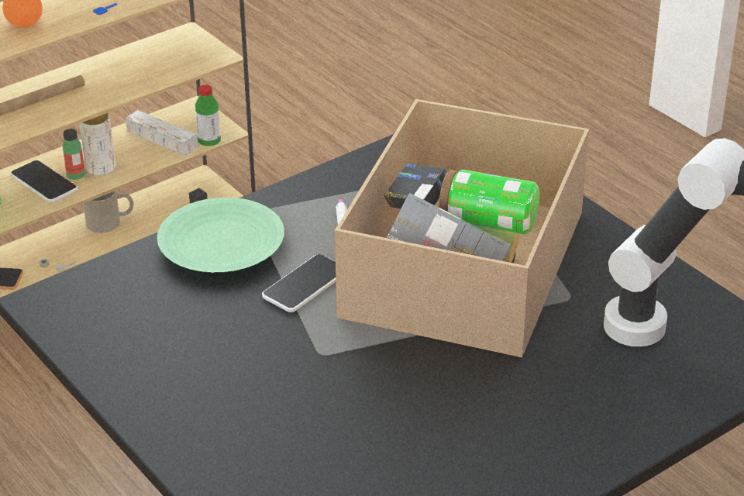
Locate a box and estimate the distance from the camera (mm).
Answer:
[415, 184], 2514 mm

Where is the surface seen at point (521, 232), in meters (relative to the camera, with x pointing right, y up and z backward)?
(0.232, 0.023, -2.448)

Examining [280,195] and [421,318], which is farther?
[280,195]

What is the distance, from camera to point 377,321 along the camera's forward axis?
246.4 centimetres

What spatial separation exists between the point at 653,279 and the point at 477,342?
0.929 ft

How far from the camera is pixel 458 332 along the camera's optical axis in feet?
7.944

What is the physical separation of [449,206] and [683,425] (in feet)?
1.605

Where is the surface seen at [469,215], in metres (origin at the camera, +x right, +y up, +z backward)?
(0.151, 0.050, -2.453)

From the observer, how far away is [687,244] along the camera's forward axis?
3.688m

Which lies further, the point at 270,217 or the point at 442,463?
the point at 270,217

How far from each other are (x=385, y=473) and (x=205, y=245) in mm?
609

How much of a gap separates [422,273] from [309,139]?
5.670 ft

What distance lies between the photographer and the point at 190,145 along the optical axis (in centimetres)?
362.4

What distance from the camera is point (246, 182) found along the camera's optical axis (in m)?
3.907

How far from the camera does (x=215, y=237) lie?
8.710 ft

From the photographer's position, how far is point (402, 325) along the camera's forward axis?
2.452 metres

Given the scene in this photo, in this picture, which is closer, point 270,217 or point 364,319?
point 364,319

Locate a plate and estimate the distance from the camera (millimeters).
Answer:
[220, 235], 2660 millimeters

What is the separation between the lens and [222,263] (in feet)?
8.515
